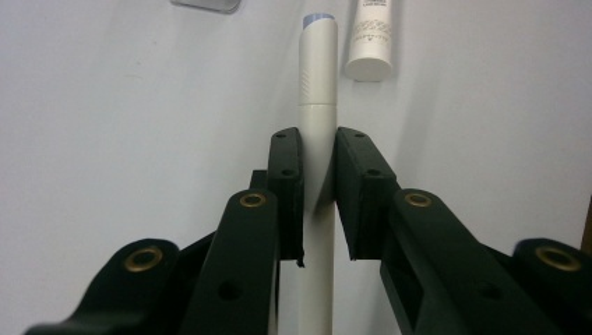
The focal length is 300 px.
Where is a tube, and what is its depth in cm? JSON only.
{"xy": [369, 67], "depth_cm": 17.5}
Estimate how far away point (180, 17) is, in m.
0.228
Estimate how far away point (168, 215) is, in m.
0.199
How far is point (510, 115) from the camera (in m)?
0.172
